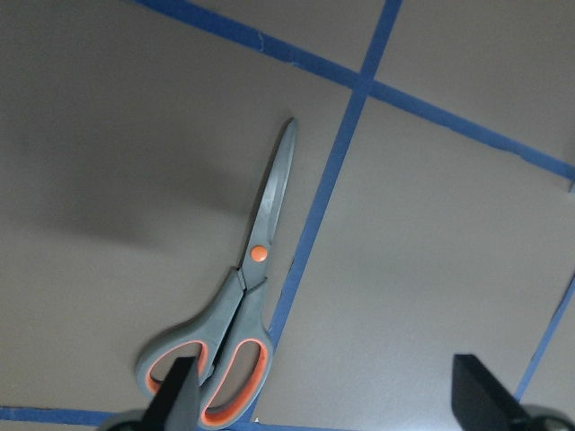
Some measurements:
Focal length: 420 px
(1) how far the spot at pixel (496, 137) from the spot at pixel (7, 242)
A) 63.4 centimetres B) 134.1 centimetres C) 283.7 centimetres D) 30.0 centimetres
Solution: D
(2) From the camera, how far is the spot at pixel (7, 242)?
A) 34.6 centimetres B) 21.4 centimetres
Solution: B
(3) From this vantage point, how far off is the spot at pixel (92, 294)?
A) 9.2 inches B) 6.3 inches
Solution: A
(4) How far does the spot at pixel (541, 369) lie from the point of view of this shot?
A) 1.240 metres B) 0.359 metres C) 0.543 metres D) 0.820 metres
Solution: B
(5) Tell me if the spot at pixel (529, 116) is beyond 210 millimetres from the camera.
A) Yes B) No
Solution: A
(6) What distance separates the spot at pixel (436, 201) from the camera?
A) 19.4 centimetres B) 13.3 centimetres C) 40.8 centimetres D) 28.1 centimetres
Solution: D
